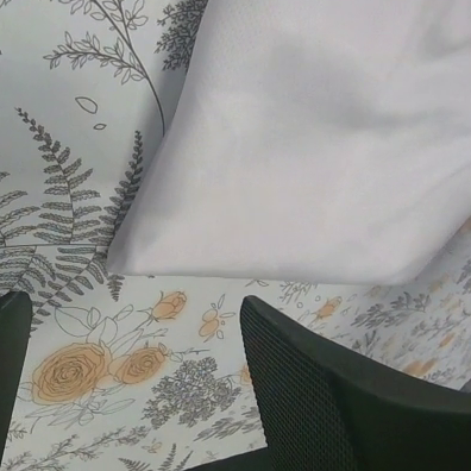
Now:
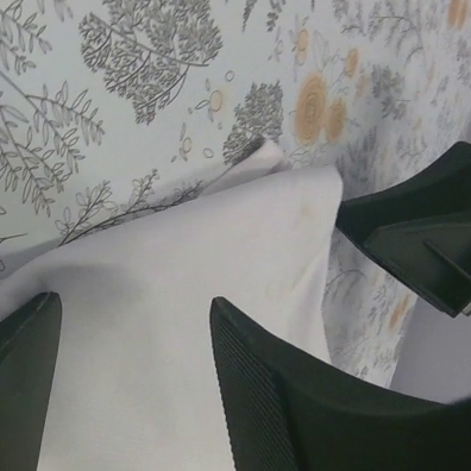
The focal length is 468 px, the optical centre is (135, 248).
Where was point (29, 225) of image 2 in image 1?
out of view
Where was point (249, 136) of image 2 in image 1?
out of view
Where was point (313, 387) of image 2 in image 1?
on the gripper
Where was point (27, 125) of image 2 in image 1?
out of view
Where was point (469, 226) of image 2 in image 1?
out of view
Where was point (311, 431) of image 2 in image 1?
on the gripper
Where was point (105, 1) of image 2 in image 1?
out of view
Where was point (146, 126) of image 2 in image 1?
out of view
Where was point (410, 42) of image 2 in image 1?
out of view
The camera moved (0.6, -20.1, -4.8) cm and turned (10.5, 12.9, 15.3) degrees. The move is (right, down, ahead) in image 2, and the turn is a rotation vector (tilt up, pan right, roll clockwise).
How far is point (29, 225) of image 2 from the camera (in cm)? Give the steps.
Same point in image 1: out of view, so can't triangulate
Depth by eye ~ 14.9 cm
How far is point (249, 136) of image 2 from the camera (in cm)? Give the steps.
Same point in image 1: out of view, so can't triangulate
Depth by eye ~ 23.0 cm
